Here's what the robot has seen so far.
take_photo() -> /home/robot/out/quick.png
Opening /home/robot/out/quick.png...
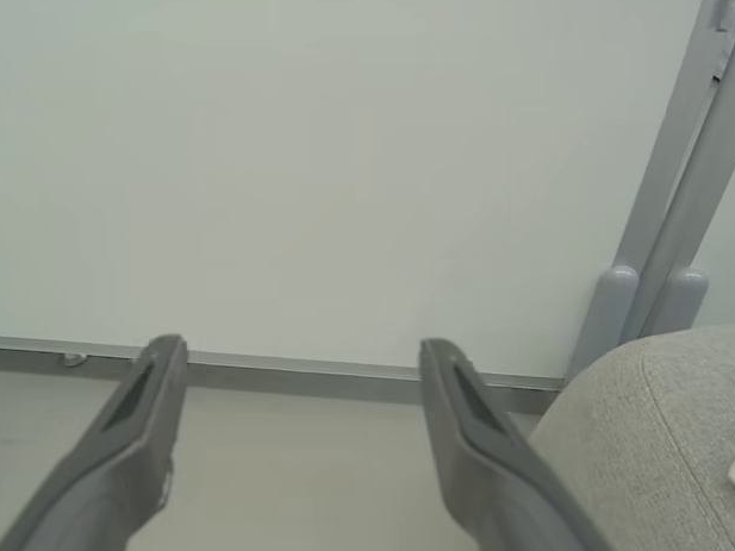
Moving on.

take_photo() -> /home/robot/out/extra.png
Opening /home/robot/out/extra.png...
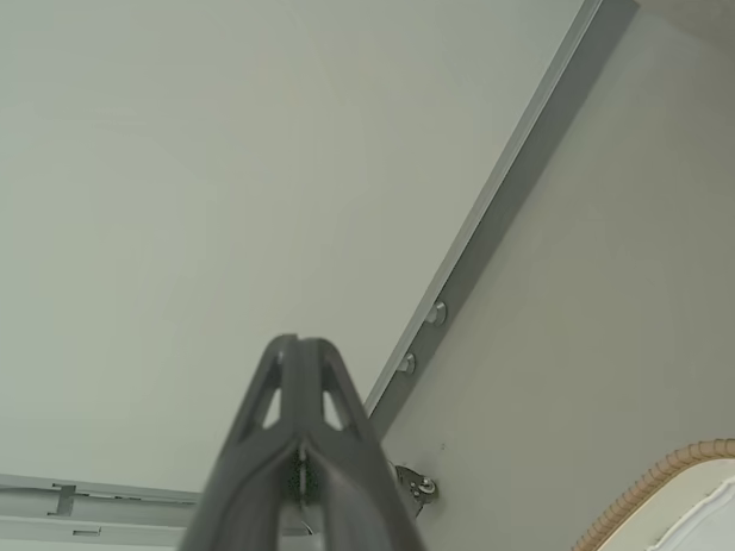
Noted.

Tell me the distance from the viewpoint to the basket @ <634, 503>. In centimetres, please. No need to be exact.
In this image, the depth of the basket @ <634, 503> is roughly 39 centimetres.
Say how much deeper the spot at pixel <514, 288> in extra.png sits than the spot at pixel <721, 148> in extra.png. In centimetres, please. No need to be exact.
Depth-wise, the spot at pixel <514, 288> in extra.png exceeds the spot at pixel <721, 148> in extra.png by 21 centimetres.
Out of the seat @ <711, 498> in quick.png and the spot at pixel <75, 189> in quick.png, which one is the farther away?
Between the seat @ <711, 498> in quick.png and the spot at pixel <75, 189> in quick.png, the object deeper in the scene is the spot at pixel <75, 189> in quick.png.
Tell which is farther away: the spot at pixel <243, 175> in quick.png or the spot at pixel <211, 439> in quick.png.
Of the spot at pixel <243, 175> in quick.png and the spot at pixel <211, 439> in quick.png, the camera is farther from the spot at pixel <211, 439> in quick.png.
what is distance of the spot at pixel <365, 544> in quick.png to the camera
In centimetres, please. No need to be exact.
The distance from the camera to the spot at pixel <365, 544> in quick.png is 60 centimetres.
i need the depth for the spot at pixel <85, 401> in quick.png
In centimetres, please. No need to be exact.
As far as I can tell, the spot at pixel <85, 401> in quick.png is 73 centimetres from the camera.
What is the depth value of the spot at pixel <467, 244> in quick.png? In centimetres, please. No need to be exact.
Measured from the camera, the spot at pixel <467, 244> in quick.png is 64 centimetres away.
